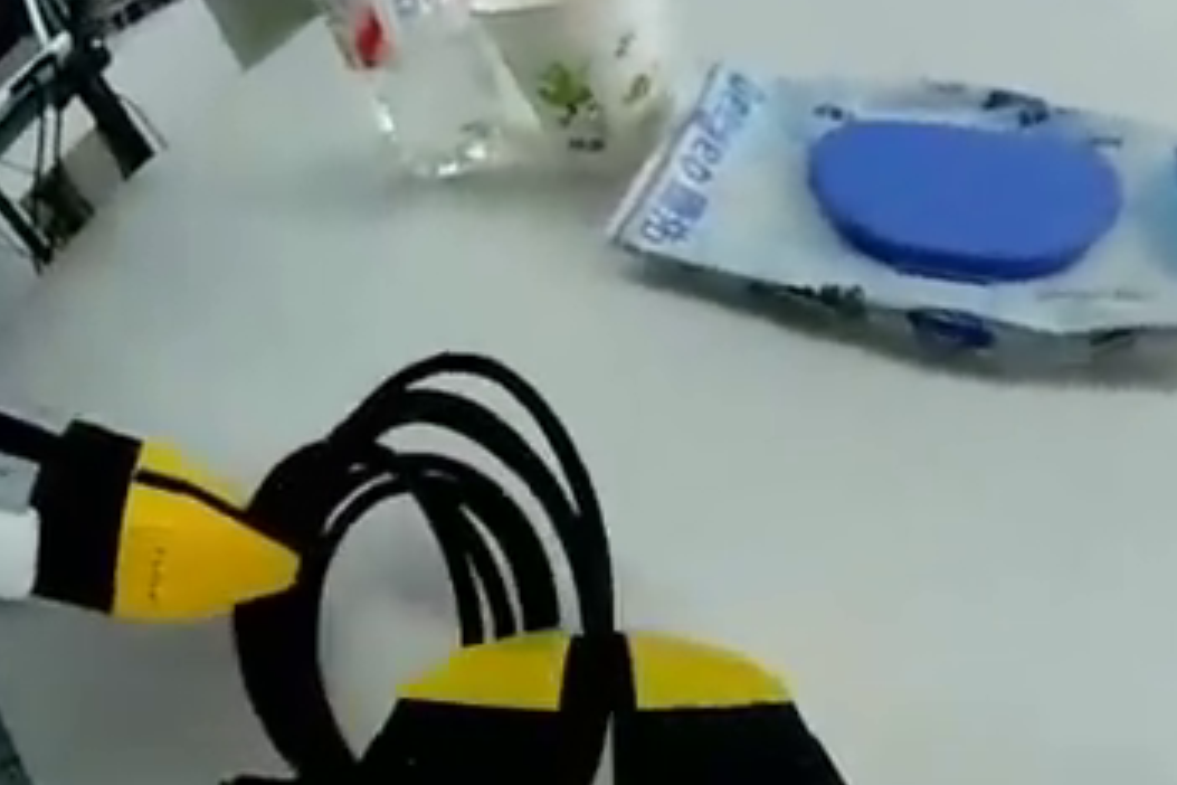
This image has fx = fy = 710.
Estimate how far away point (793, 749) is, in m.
0.068
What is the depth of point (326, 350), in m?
0.263
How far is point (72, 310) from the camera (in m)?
0.398
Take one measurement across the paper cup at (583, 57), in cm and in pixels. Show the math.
Real size ≈ 6.0 cm
Edge pixels: (513, 74), (670, 37)
Size in the image = √((670 − 513)² + (74 − 37)²) = 161 px
